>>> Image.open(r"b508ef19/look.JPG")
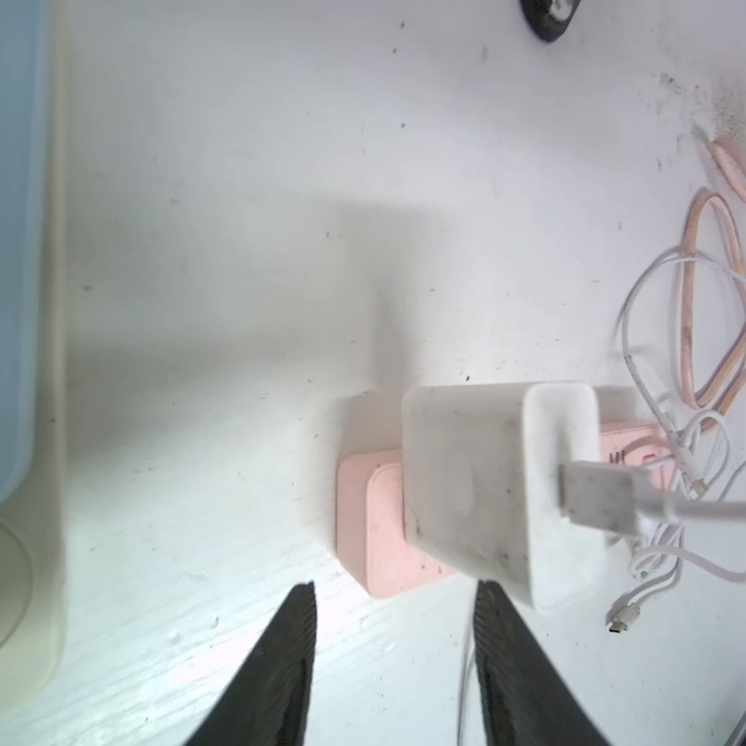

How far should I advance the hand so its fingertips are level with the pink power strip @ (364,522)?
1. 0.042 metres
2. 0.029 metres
1

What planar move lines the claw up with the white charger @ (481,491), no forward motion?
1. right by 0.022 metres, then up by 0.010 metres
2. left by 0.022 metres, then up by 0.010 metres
1

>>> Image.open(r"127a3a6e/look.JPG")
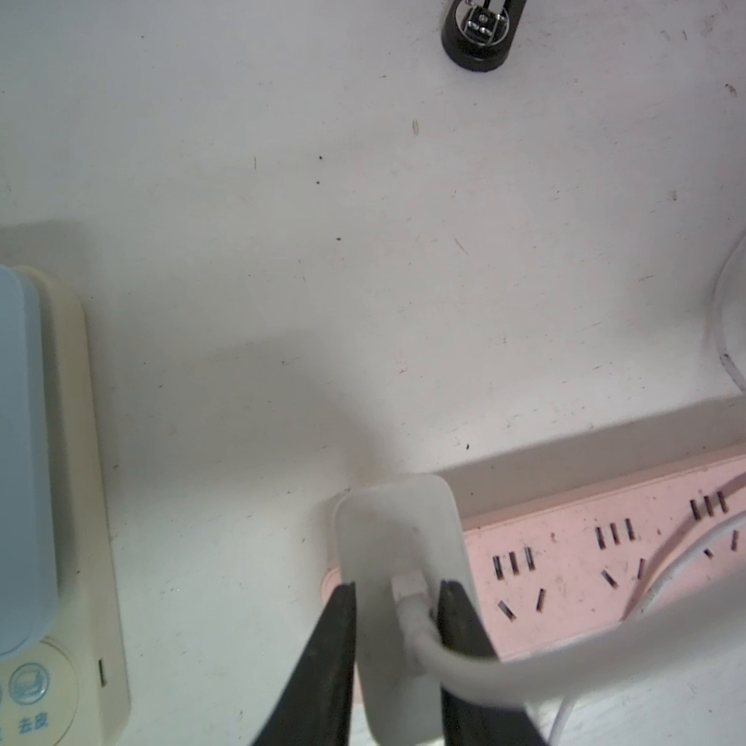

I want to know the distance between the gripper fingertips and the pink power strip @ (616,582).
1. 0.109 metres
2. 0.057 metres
1

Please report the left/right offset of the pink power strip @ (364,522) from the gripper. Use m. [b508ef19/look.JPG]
left by 0.012 metres

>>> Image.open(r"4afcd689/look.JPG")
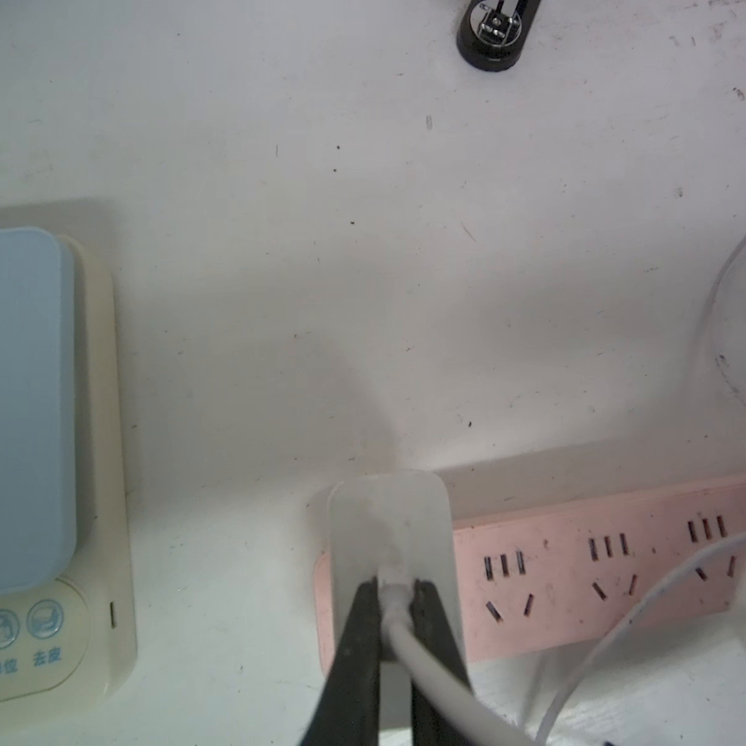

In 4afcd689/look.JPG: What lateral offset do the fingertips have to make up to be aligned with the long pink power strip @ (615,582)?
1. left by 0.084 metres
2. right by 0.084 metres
2

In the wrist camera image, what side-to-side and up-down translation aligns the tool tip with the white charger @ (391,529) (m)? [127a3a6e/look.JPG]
left by 0.002 metres, then up by 0.009 metres

